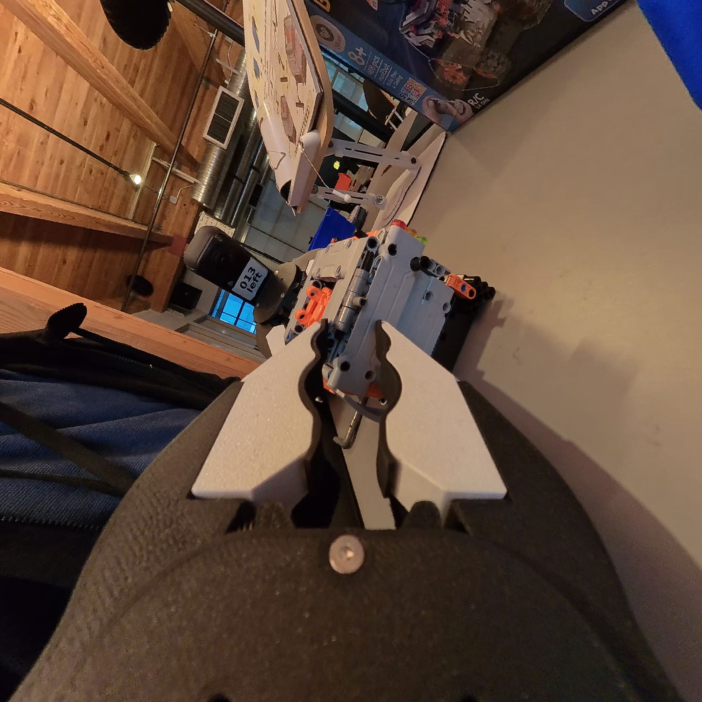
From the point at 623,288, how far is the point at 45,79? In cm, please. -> I'd say 406.4 centimetres.
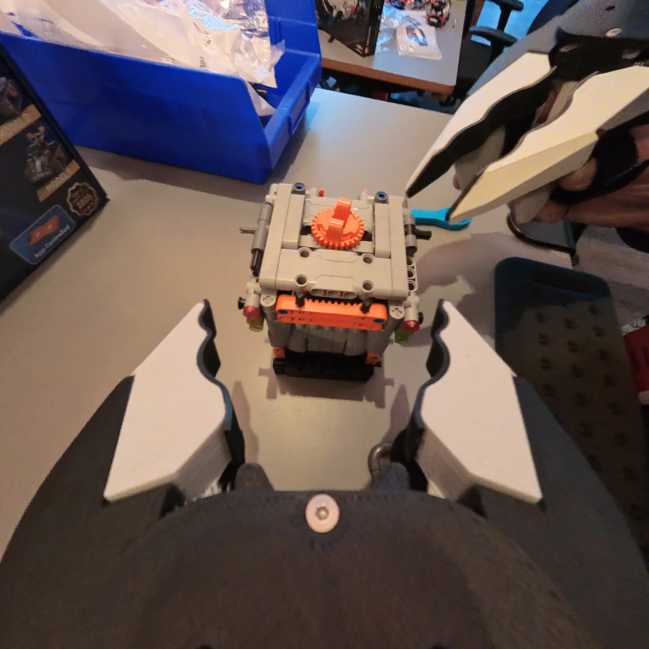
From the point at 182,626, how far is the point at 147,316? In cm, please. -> I'd say 23.9 centimetres.
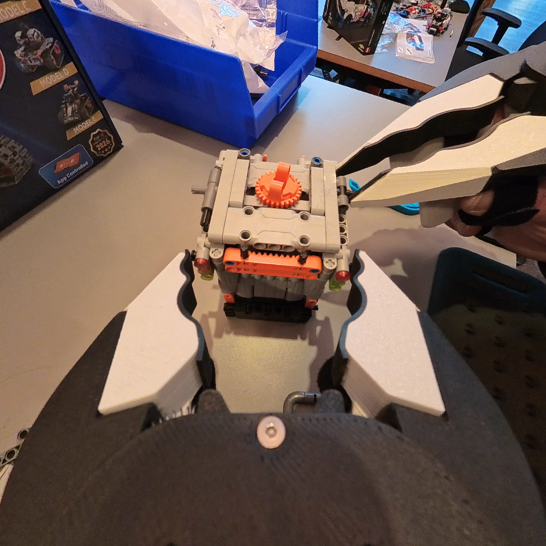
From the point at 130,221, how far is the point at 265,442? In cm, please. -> I'd say 26.8 centimetres.
